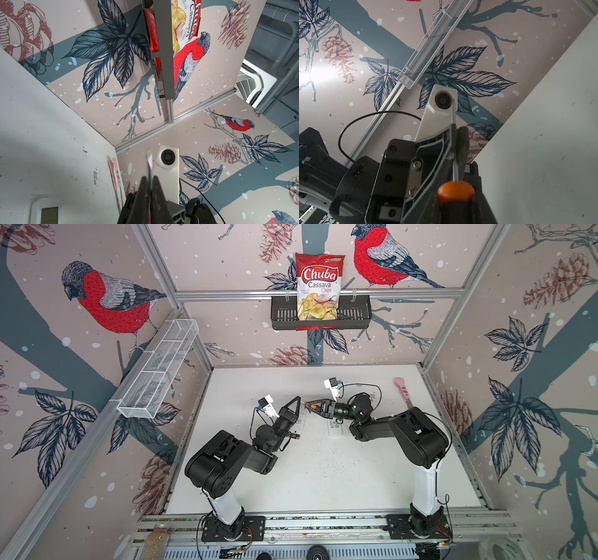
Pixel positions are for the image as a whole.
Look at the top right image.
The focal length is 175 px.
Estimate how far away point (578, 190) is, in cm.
25.8
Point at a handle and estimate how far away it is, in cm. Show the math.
Pixel: (456, 192)
Endpoints: (440, 220), (471, 221)
Size in pixels = sqrt((471 - 440)^2 + (221 - 220)^2) = 31 px
Physical size ≈ 1.4 cm
Depth = focal length * physical size / size in pixels = 175 * 1.4 / 31 = 7.9 cm
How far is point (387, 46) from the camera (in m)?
0.626
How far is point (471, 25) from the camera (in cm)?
59.6
